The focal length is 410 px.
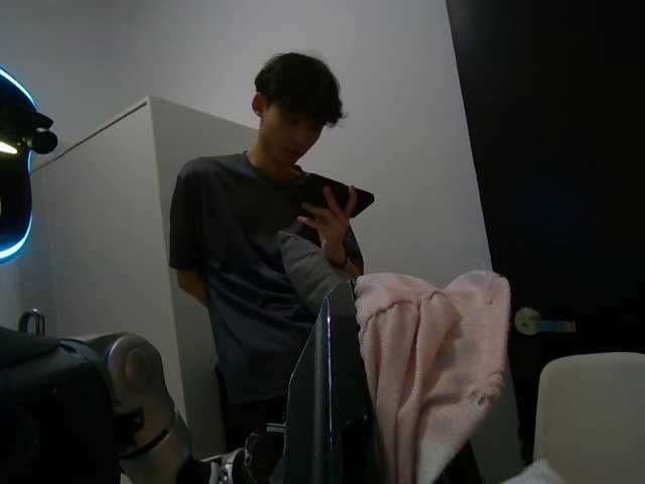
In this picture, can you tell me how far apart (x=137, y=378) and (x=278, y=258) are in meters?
0.61

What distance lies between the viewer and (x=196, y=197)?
3.018 ft

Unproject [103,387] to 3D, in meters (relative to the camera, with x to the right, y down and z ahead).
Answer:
(-0.135, 0.093, 0.251)

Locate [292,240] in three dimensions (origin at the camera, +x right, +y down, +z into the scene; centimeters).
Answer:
(-6.4, 0.9, 90.2)

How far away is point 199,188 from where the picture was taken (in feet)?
3.01

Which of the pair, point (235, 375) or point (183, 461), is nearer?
point (183, 461)

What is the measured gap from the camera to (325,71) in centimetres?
86.9

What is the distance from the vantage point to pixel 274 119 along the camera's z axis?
0.89 meters

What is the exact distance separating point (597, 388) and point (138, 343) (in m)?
0.93

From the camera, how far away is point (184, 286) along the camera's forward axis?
0.96m

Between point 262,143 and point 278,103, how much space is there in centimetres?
10.3

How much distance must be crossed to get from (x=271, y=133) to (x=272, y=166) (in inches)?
3.06

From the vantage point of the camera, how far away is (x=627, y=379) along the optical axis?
0.84 meters

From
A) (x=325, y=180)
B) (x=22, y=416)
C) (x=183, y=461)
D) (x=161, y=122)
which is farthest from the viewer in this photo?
(x=161, y=122)

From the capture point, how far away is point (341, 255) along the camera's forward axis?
86.8 centimetres

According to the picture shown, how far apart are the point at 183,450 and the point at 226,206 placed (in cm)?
63.2

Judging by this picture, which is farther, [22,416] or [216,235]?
[216,235]

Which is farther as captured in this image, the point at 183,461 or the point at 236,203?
the point at 236,203

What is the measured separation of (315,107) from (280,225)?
0.885 feet

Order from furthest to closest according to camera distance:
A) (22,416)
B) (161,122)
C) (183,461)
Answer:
(161,122)
(183,461)
(22,416)

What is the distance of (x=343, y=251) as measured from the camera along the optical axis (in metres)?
0.87

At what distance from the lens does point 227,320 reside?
0.93m

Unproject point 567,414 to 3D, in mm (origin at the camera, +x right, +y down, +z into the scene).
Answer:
(524, 380, 863)
